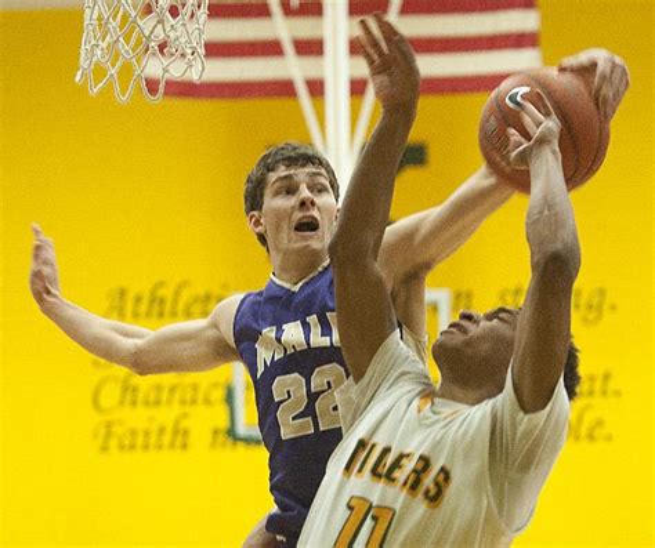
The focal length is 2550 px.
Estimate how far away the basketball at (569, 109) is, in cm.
599.3
